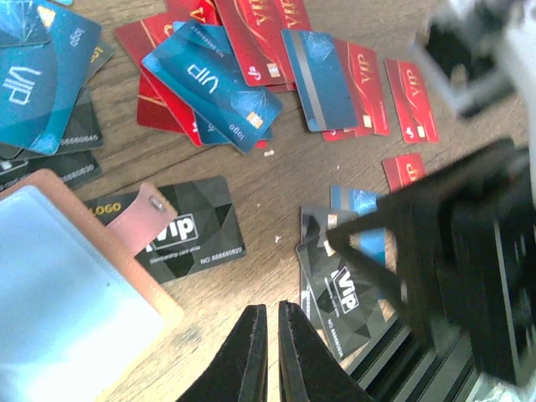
An arm moving in from the image's right side grabs the first object it reaches horizontally. Which is it, the black VIP card at [203, 239] or the red VIP card at [414, 109]?
A) the red VIP card
B) the black VIP card
Answer: A
If the red VIP card at [414, 109] tows the blue card at [193, 63] behind it, which way is the pair heading in the image, right or left?
A) left
B) right
Answer: B
Suppose a fan blew on the black credit card at [79, 167] from the side that faces away from the centre of the picture. Which way would it get pushed, left or right?
A) right
B) left
Answer: A
A box must be placed so both the black credit card at [79, 167] and the blue card at [193, 63] are to its left in the image. Which one should it sit just beside, the blue card at [193, 63] or the black credit card at [79, 167]?
A) the blue card
B) the black credit card
Answer: A
If this photo were converted to a disparity image with closer points shown lighter, which would be lighter, the red VIP card at [414, 109] or the black VIP card at [203, 239]?
A) the red VIP card
B) the black VIP card
Answer: B
